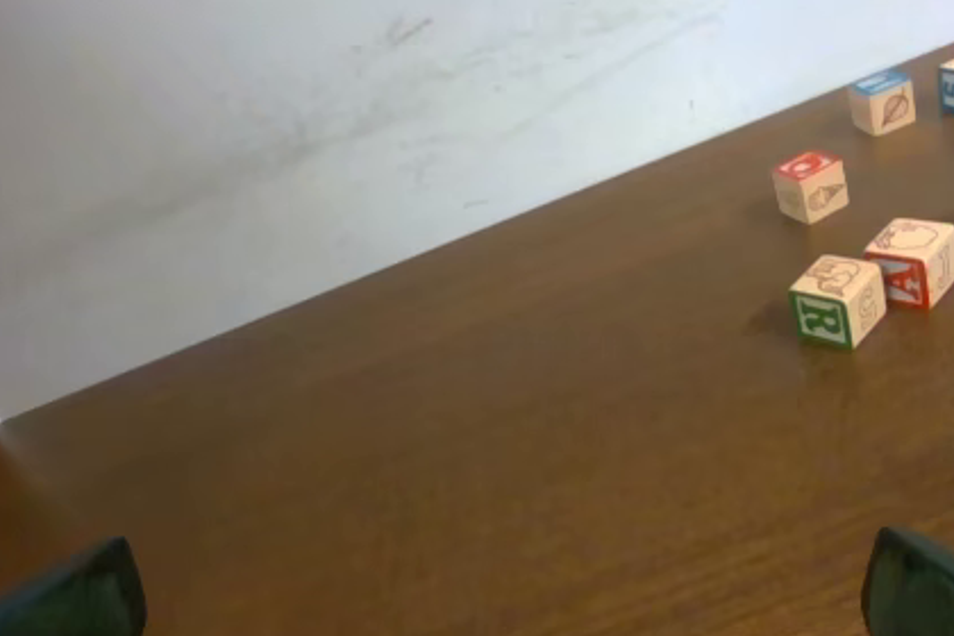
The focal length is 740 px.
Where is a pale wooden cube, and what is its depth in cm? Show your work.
Location: (911, 250)
Opposite edges: (911, 219), (911, 305)
Apparent span = 305 - 219 = 86 px
Real span ~ 4.2 cm
Depth = focal length * real span / apparent span = 740 * 4.2 / 86 = 36.1 cm
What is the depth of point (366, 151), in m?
0.586
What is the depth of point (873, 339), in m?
0.346
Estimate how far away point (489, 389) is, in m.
0.436
